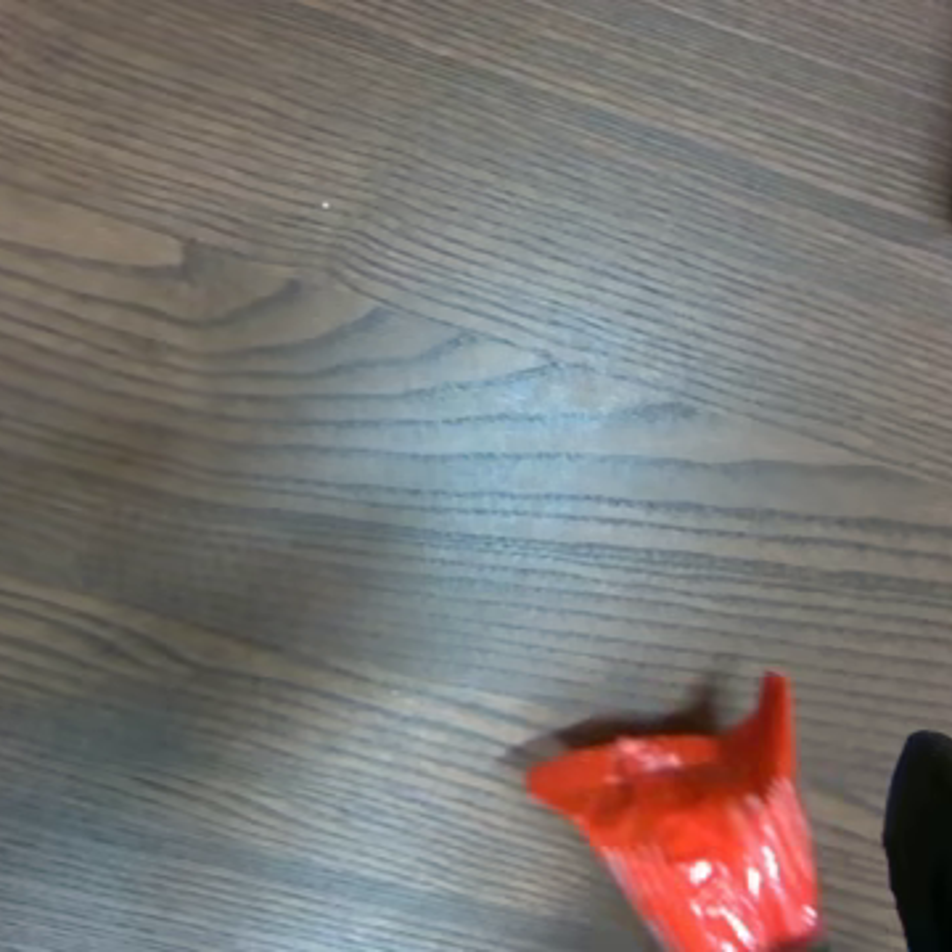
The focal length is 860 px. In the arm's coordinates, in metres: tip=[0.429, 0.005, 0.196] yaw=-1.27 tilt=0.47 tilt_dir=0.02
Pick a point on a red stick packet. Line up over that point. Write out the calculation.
Red stick packet: at (680, 805)
Spot straight below the gripper: (338, 575)
Gap right in the picture ≈ 0.115 m
Gap up in the picture ≈ -0.076 m
Picture right, in the arm's axes = (cos(yaw), sin(yaw)) = (cos(-1.27), sin(-1.27)) = (0.296, -0.955)
Picture up, in the arm's axes = (-sin(yaw), cos(yaw)) = (0.955, 0.296)
Move = gap right * picture right + gap up * picture up = 0.115 * (0.296, -0.955) + (-0.076) * (0.955, 0.296) = (-0.039, -0.132) m
Goal = tip + move = (0.429, 0.005) + (-0.039, -0.132) = (0.390, -0.127) m
Distance to move = sqrt((-0.039)^2 + (-0.132)^2) = 0.138 m
Lined up to begin with (within 0.02 m)? 0.138 >= 0.02, so no
